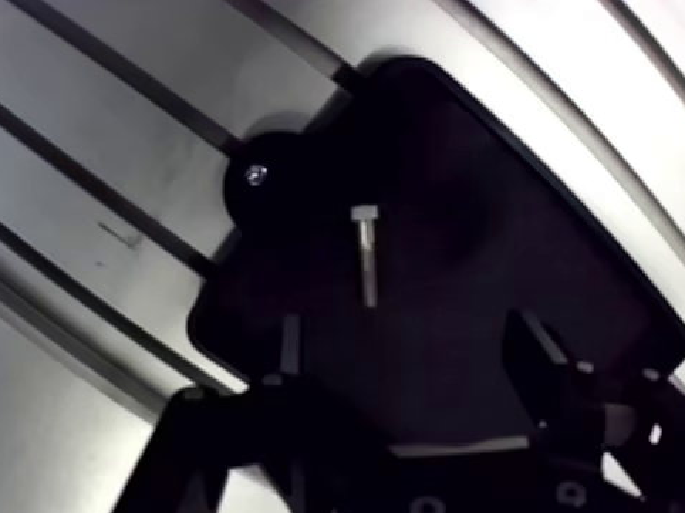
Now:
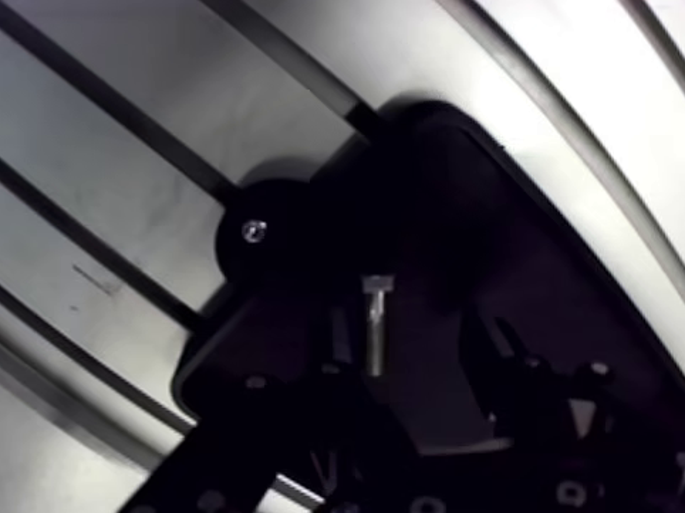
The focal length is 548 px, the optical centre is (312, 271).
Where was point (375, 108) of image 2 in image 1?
[355, 66]
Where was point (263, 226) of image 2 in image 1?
[264, 171]
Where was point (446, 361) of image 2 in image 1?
[439, 296]
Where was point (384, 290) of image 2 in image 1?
[372, 218]
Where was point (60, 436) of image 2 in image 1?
[87, 390]
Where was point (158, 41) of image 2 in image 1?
[169, 21]
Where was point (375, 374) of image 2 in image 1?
[370, 304]
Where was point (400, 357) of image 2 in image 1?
[395, 292]
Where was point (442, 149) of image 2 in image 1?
[415, 96]
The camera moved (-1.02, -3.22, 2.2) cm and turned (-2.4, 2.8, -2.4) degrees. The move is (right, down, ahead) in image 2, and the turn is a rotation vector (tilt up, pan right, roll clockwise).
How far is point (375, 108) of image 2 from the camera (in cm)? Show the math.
Match in image 1: (355, 66)
Lens distortion: too large to triangulate
Depth ≈ 17.0 cm
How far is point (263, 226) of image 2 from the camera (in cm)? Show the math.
Match in image 1: (264, 171)
Lens distortion: small
Without the rotation = (264, 171) rotated by (2.4, -2.8, 2.4) degrees = (241, 144)
Shift in y = 144 - 226 = -82 px
Pixels from centre = 144 - 271 = -127 px
Depth = (focal length * move down - pixels from centre * move ahead) / shift = (548 * (-3.22) - (-127) * 2.2) / (-82) = (-1764.56 - (-279.4)) / (-82) = -1485.16 / (-82) = 18.1 cm
